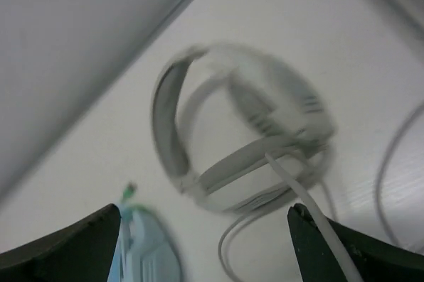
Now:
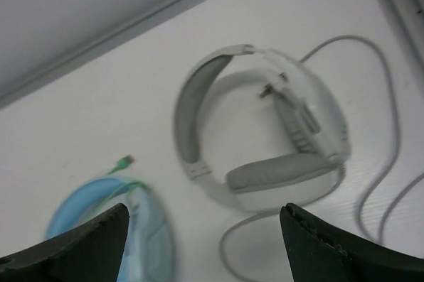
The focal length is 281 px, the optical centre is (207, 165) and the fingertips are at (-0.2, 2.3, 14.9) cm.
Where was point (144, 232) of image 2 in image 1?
[138, 252]
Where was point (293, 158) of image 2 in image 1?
[255, 143]
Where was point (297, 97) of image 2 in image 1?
[244, 80]
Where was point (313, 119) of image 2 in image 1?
[267, 98]
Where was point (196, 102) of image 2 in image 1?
[170, 113]
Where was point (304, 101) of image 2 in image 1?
[252, 82]
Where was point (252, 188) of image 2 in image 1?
[219, 184]
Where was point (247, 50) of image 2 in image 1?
[196, 51]
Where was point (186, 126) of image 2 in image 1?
[165, 138]
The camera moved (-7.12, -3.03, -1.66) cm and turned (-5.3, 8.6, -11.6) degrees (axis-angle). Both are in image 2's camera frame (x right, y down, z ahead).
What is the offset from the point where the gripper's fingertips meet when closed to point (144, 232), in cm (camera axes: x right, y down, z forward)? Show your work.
Match in image 1: (138, 252)
Lens distortion: small
Without the rotation = (138, 252) rotated by (5.3, -8.6, 11.6) degrees = (79, 208)
Shift in x = 79 - 144 = -65 px
Pixels from centre = 79 - 207 = -128 px
Depth = (focal length * move right - pixels from centre * move ahead) / shift = (281 * (-7.12) - (-128) * (-1.66)) / (-65) = (-2000.72 - 212.48) / (-65) = -2213.2 / (-65) = 34.0 cm
Right of the camera = (x - centre x) * depth / focal length = (144 - 207) * 34.0 / 281 = -7.6 cm
Down from the camera = (y - centre y) * depth / focal length = (232 - 165) * 34.0 / 281 = 8.1 cm
From the fingertips = (right, down, depth) - fingertips = (-7.6, 8.1, 34.0) - (-0.2, 2.3, 14.9) = (-7.4, 5.8, 19.1) cm
Between the fingers? no
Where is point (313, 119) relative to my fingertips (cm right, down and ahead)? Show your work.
Match in image 1: (267, 98)
Lens distortion: small
Without the rotation = (267, 98) rotated by (5.3, -8.6, 11.6) degrees = (240, 81)
Shift in x = 240 - 313 = -73 px
Pixels from centre = 240 - 207 = 33 px
Depth = (focal length * move right - pixels from centre * move ahead) / shift = (281 * (-7.12) - 33 * (-1.66)) / (-73) = (-2000.72 - (-54.78)) / (-73) = -1945.94 / (-73) = 26.7 cm
Right of the camera = (x - centre x) * depth / focal length = (313 - 207) * 26.7 / 281 = 10.1 cm
Down from the camera = (y - centre y) * depth / focal length = (119 - 165) * 26.7 / 281 = -4.4 cm
From the fingertips = (right, down, depth) - fingertips = (10.1, -4.4, 26.7) - (-0.2, 2.3, 14.9) = (10.3, -6.7, 11.8) cm
Between the fingers? no
